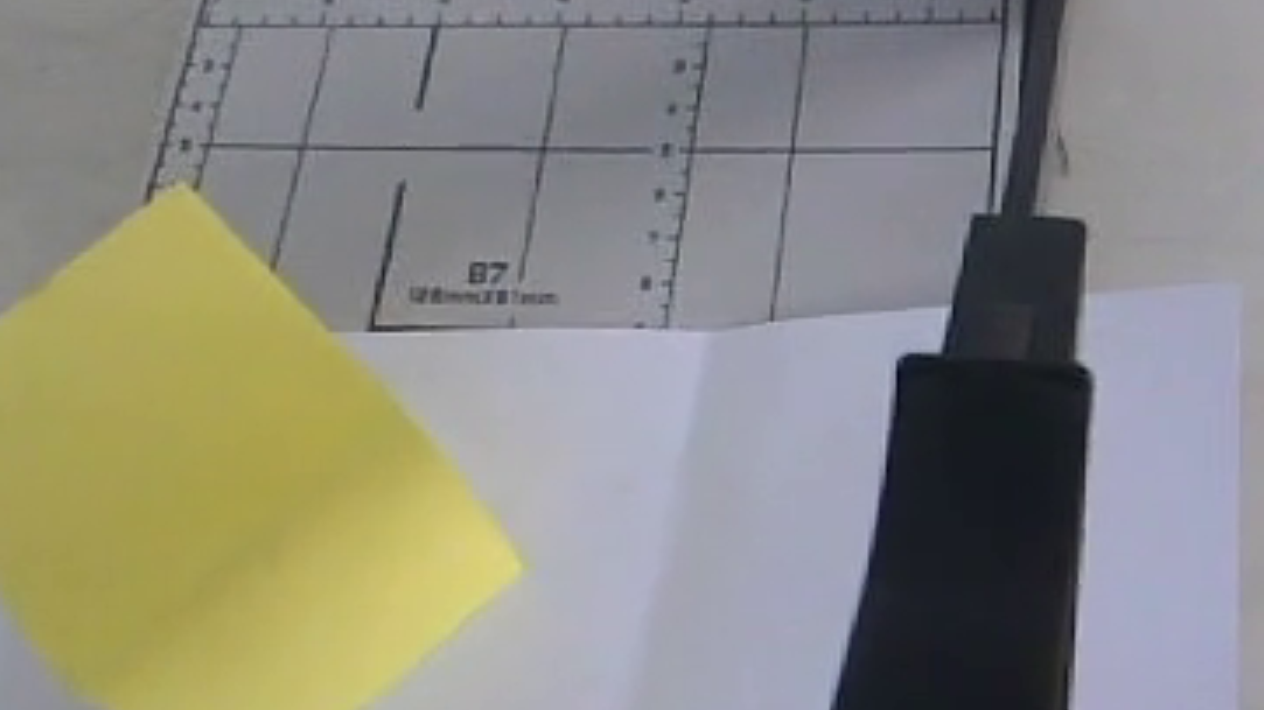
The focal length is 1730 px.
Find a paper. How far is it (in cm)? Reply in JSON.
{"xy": [194, 498], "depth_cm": 25.1}
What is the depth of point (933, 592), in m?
0.15
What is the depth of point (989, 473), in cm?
15.8
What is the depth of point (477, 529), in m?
0.28
